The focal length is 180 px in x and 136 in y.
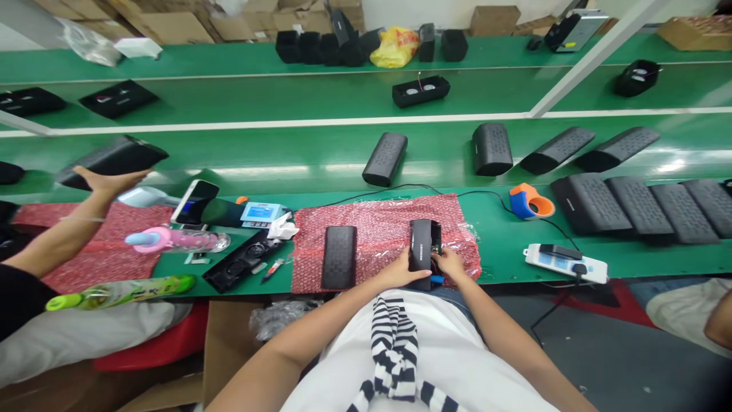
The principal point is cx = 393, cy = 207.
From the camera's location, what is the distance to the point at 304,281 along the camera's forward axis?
0.525 m

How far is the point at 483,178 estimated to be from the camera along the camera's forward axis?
664mm

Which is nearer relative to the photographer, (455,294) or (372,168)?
(455,294)

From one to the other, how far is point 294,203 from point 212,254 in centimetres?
31.7

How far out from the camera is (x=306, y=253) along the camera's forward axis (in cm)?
54.4

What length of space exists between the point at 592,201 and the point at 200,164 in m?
1.360

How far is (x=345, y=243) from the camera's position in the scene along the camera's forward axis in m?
0.533

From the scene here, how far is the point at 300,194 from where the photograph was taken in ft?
2.146

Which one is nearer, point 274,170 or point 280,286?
point 280,286

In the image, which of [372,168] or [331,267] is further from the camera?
[372,168]

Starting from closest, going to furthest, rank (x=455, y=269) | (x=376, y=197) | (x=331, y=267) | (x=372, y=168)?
1. (x=455, y=269)
2. (x=331, y=267)
3. (x=372, y=168)
4. (x=376, y=197)

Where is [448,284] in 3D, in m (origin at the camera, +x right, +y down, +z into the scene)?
(0.154, 0.284, 0.504)

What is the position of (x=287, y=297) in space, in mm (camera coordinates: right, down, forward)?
(-496, 546, 838)

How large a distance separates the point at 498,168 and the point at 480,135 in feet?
0.548

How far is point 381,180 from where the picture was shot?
571mm

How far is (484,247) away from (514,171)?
0.390 metres

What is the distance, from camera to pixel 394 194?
0.626 m

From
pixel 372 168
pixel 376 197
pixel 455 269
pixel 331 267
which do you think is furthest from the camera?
pixel 376 197

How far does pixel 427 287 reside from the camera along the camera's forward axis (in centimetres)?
41.7

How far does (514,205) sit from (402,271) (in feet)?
1.525

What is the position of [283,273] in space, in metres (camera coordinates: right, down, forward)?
(-0.329, 0.258, 0.538)

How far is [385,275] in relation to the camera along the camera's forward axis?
0.388 meters

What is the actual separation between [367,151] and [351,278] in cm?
57.5
